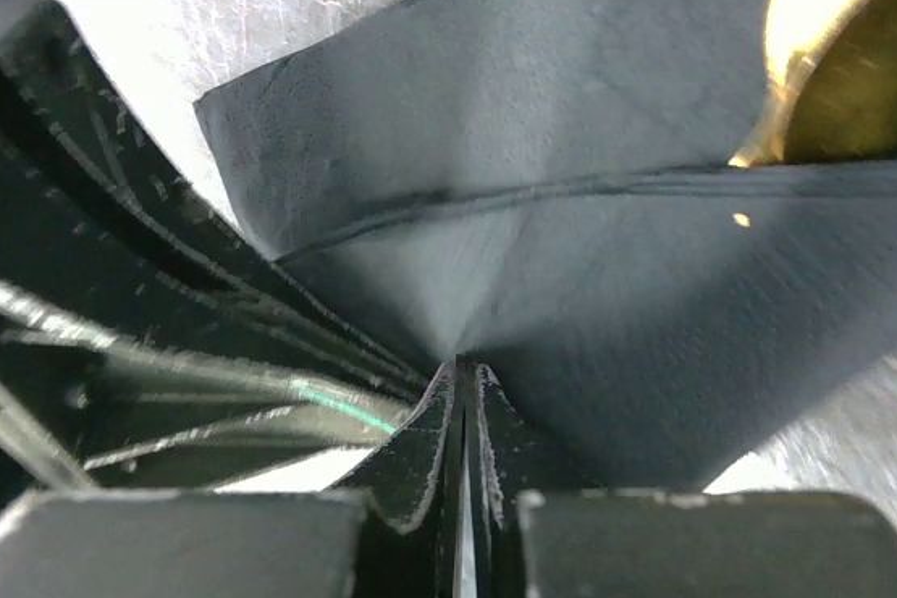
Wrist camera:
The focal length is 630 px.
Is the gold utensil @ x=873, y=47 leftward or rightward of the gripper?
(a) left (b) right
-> b
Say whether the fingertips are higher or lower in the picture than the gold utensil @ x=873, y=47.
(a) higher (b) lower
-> b
